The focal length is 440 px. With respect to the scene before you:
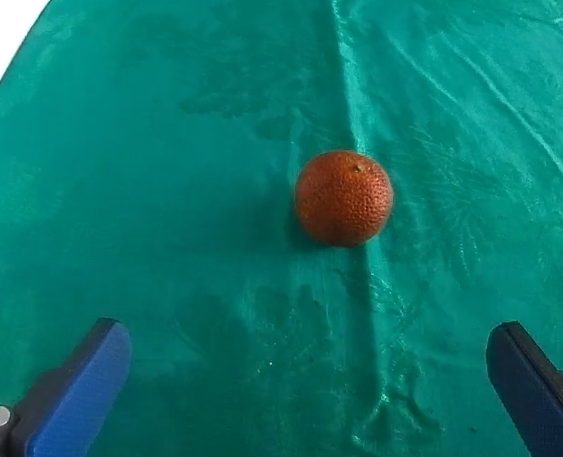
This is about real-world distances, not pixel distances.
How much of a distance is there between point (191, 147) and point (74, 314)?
0.075 m

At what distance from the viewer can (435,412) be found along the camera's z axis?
0.118m

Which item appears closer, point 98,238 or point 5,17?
point 98,238

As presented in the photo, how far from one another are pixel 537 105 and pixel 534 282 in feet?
0.354

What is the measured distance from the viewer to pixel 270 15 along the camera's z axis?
0.213 m

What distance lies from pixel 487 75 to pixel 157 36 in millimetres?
172

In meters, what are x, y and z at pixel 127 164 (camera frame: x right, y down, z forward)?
(-0.058, -0.023, 0.157)

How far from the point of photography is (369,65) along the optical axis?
0.647 feet

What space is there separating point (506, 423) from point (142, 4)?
0.842 ft

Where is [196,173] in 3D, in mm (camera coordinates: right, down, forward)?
(-31, -20, 157)

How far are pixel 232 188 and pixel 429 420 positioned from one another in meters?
0.101

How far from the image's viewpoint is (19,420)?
0.222ft

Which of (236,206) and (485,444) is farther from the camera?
(236,206)

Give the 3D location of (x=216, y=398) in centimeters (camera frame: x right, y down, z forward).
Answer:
(-1.9, 4.9, 11.8)

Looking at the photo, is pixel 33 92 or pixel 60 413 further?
pixel 33 92

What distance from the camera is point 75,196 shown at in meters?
0.148

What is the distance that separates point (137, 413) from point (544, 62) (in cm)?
27.5

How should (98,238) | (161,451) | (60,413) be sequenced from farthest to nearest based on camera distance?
1. (98,238)
2. (161,451)
3. (60,413)

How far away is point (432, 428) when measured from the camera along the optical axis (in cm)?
11.6

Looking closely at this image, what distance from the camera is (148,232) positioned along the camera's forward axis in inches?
5.62

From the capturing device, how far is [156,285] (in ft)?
0.440

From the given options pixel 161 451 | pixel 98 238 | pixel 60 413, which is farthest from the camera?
pixel 98 238

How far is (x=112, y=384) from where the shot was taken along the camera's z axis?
102 mm
